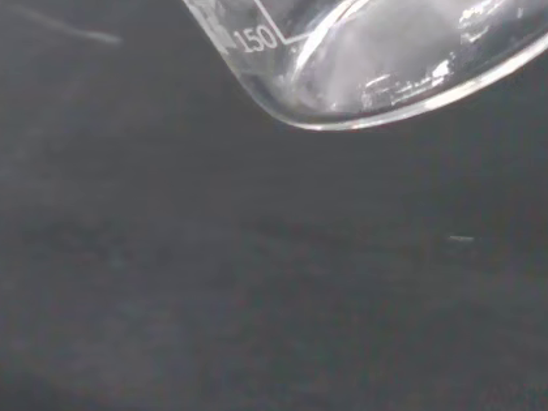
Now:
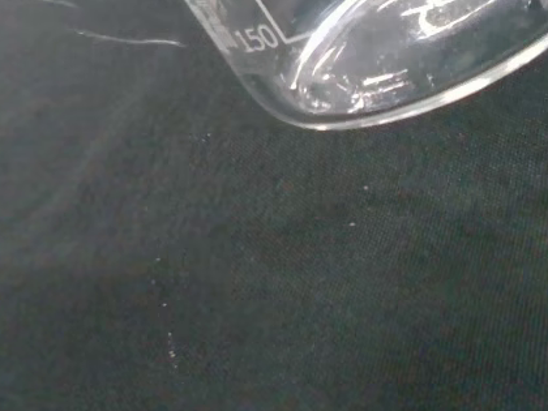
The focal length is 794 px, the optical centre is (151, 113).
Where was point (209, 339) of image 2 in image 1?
[144, 259]
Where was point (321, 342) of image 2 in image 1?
[219, 263]
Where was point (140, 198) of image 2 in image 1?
[88, 161]
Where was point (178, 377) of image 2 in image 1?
[123, 282]
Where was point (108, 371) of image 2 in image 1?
[73, 277]
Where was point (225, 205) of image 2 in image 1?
[153, 171]
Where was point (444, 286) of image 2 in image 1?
[296, 232]
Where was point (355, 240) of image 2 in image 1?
[242, 201]
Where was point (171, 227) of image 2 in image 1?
[113, 183]
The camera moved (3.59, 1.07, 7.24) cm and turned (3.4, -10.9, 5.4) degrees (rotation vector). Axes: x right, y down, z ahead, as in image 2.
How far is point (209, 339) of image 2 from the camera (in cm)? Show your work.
Same point in image 1: (144, 259)
Lens distortion: small
Without the rotation = (144, 259) rotated by (-3.4, 10.9, -5.4) degrees = (314, 304)
Shift in x = 314 - 209 = 105 px
Pixels from centre = 314 - 151 = 163 px
Depth = (focal length * move right - pixels from centre * move ahead) / shift = (794 * 3.59 - 163 * 7.24) / 105 = (2850.46 - 1180.12) / 105 = 1670.34 / 105 = 15.9 cm
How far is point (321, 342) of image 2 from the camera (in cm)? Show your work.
Same point in image 1: (219, 263)
Lens distortion: small
Without the rotation = (219, 263) rotated by (-3.4, 10.9, -5.4) degrees = (395, 304)
Shift in x = 395 - 321 = 74 px
Pixels from centre = 395 - 151 = 244 px
Depth = (focal length * move right - pixels from centre * move ahead) / shift = (794 * 3.59 - 244 * 7.24) / 74 = (2850.46 - 1766.56) / 74 = 1083.9 / 74 = 14.6 cm
